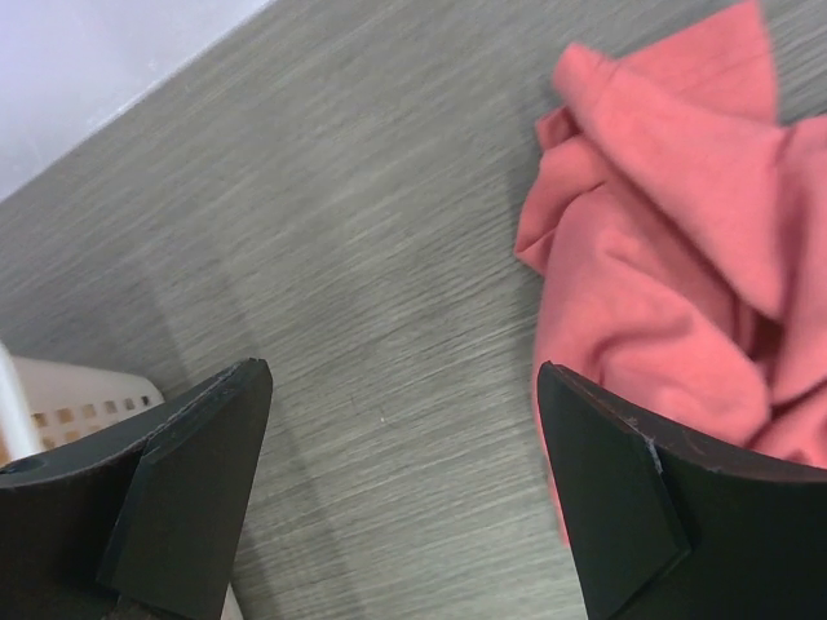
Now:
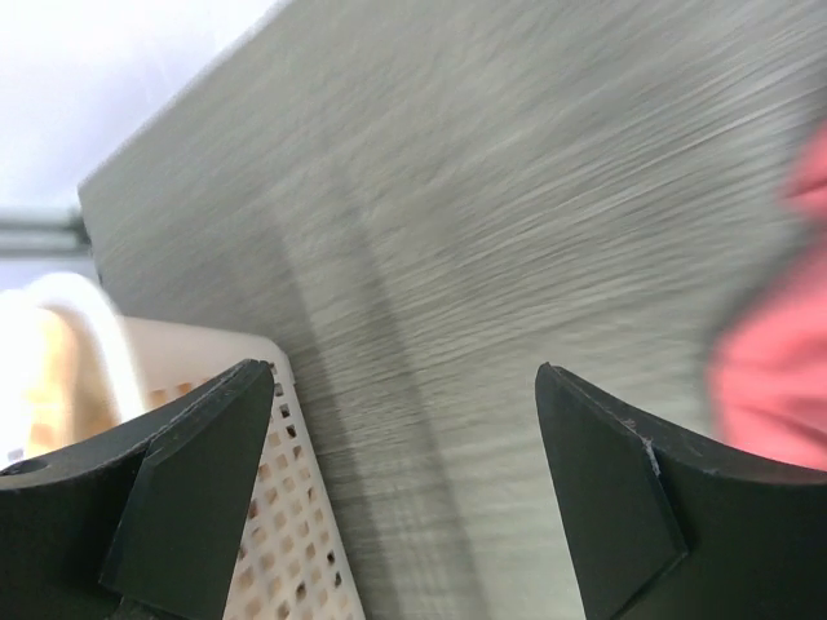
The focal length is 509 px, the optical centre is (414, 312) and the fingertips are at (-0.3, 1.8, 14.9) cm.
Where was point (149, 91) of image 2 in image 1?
[18, 168]
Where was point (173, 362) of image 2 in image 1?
[56, 391]
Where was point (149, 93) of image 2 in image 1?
[18, 170]
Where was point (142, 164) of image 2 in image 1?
[8, 232]
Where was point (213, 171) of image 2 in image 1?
[86, 234]
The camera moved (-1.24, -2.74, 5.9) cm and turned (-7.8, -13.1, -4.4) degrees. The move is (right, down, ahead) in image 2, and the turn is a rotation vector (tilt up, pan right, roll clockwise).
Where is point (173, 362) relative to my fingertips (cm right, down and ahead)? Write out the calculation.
Match in image 1: (56, 391)
Lens distortion: small
Corrected for the turn = (56, 391) rotated by (7.8, 13.1, 4.4) degrees = (208, 296)
Parallax in y = 296 - 362 = -66 px
Pixels from centre = 296 - 312 = -16 px
Depth = (focal length * move down - pixels from centre * move ahead) / parallax = (509 * (-2.74) - (-16) * 5.9) / (-66) = (-1394.66 - (-94.4)) / (-66) = -1300.26 / (-66) = 19.7 cm
Right of the camera = (x - centre x) * depth / focal length = (173 - 414) * 19.7 / 509 = -9.3 cm
Down from the camera = (y - centre y) * depth / focal length = (362 - 312) * 19.7 / 509 = 1.9 cm
From the fingertips = (right, down, depth) - fingertips = (-9.3, 1.9, 19.7) - (-0.3, 1.8, 14.9) = (-9.0, 0.1, 4.8) cm
If I closed now, would that point be between the fingertips? no
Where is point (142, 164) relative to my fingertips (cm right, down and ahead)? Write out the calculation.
Match in image 1: (8, 232)
Lens distortion: small, but the shift is too small to rely on once the turn is undone
Depth by eye ≈ 31.3 cm
Right of the camera ≈ -16.9 cm
Down from the camera ≈ -9.2 cm
From the fingertips = (right, down, depth) - fingertips = (-16.9, -9.2, 31.3) - (-0.3, 1.8, 14.9) = (-16.6, -11.0, 16.4) cm
If I closed now, would that point be between the fingertips? no
